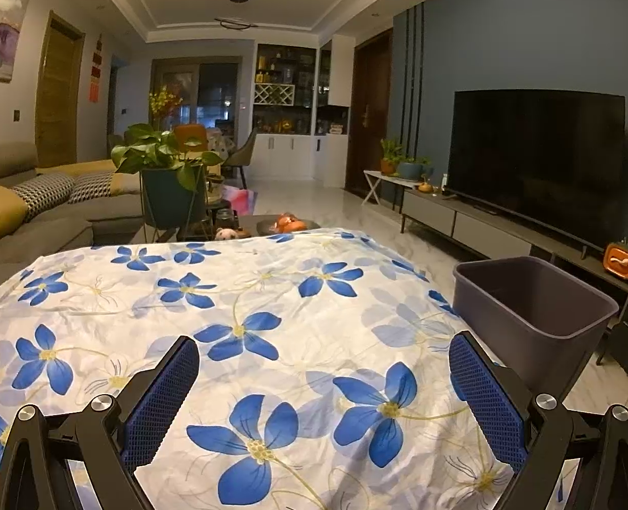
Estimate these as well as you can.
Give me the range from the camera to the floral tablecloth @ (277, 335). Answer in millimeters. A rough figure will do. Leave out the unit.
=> 296
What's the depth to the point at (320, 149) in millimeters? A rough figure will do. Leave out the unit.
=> 4732
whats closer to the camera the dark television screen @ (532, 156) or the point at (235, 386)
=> point at (235, 386)
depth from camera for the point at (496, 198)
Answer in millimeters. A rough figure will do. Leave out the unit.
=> 1837
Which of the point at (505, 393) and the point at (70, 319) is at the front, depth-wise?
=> point at (505, 393)
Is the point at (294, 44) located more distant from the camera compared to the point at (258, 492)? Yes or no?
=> yes
